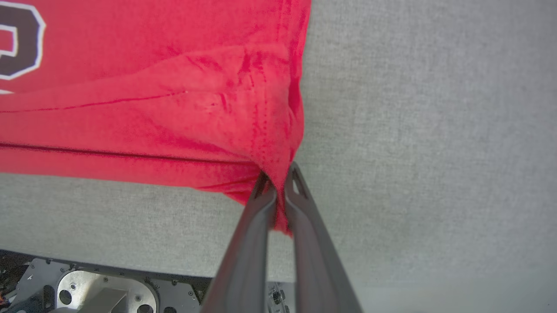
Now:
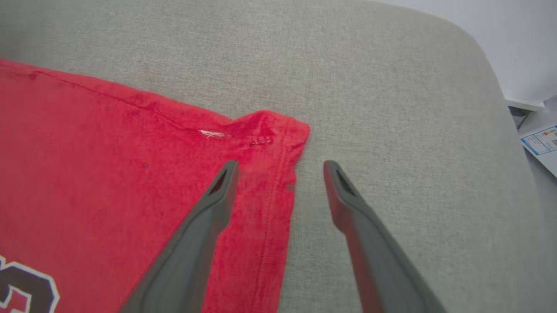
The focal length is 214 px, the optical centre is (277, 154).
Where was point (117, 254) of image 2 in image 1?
[126, 32]
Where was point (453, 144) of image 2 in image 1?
out of view
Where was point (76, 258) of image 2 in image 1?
[79, 41]
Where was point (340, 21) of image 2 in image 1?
out of view
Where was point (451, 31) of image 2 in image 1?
out of view
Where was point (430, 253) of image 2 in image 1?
[496, 44]
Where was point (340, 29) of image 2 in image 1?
out of view
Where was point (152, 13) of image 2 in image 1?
out of view
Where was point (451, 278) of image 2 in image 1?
[513, 75]
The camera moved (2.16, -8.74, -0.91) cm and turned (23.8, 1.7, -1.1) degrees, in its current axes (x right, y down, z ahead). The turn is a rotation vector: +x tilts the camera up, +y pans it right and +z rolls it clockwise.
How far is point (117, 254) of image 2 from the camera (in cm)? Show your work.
In image 1: (126, 32)
Lens distortion: small
Without the rotation = (126, 32) rotated by (-23.8, -1.7, 1.1) degrees = (138, 128)
Disparity in y = 128 - 254 = -126 px
Pixels from centre = 128 - 154 = -26 px
Depth = (focal length · move down - pixels from centre · move ahead) / disparity = (214 · (-8.74) - (-26) · (-0.91)) / (-126) = (-1870.36 - 23.66) / (-126) = -1894.02 / (-126) = 15.0 cm
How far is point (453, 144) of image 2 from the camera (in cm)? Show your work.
In image 1: out of view, so can't triangulate
Depth ≈ 20.3 cm
